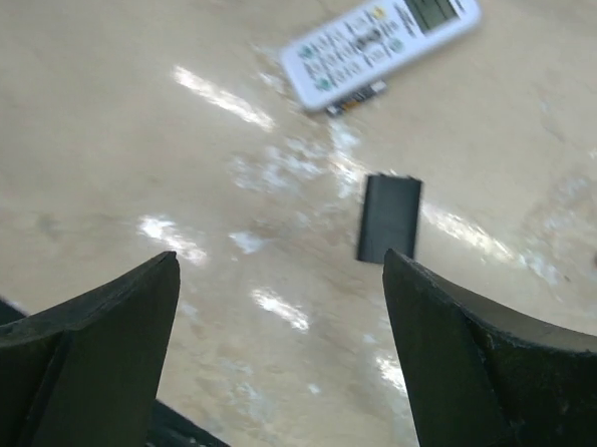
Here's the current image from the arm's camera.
- Tell me the distance from the viewpoint to the white screen remote @ [380, 35]. In centimetres, please.
- about 26 centimeters
- What's the sideways correction so the jaws line up with the white screen remote @ [380, 35]? In centimetres, please.
- 7 centimeters right
